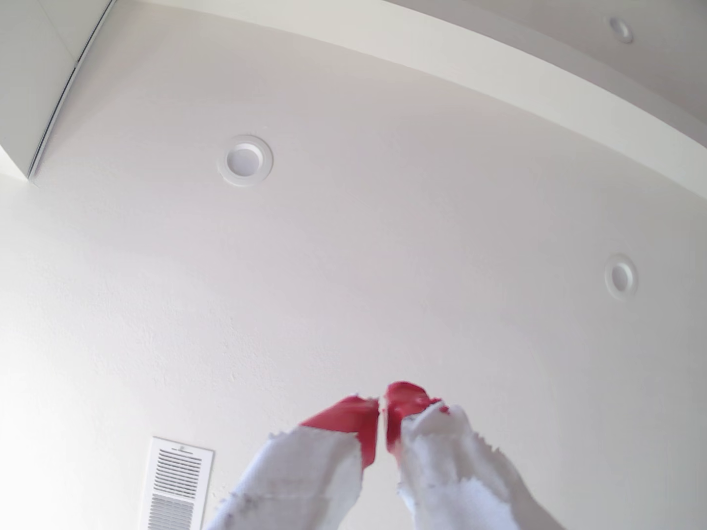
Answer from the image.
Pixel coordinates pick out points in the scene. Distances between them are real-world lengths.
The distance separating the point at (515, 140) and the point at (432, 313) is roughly 18.6 cm.
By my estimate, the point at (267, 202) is 47.5 cm from the camera.
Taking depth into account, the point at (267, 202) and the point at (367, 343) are 13.6 cm apart.
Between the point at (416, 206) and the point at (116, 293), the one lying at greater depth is the point at (416, 206).
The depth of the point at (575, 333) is 51.9 cm.
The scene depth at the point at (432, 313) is 49.0 cm.
